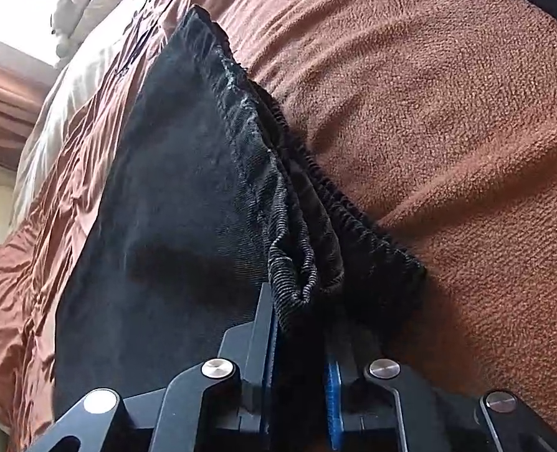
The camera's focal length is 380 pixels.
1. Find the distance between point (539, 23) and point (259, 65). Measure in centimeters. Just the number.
21.7
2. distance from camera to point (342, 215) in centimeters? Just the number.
15.0
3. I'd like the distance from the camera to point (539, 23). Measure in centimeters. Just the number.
13.9
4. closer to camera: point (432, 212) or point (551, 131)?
point (551, 131)
